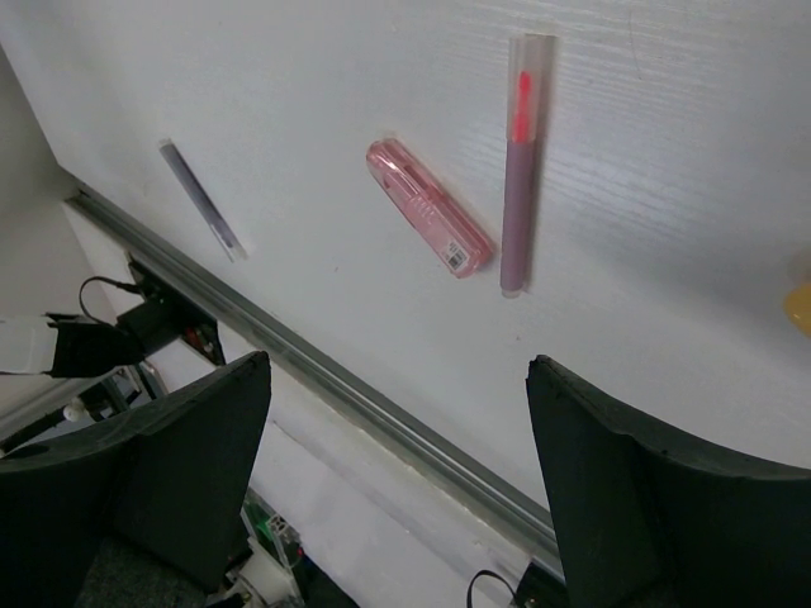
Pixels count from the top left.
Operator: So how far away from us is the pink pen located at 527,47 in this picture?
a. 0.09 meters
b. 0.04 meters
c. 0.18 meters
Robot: c
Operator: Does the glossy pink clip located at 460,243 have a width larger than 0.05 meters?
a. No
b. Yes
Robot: a
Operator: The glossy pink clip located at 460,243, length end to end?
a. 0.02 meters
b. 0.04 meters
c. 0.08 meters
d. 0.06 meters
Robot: c
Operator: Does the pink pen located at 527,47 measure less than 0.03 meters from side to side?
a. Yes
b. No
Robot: a
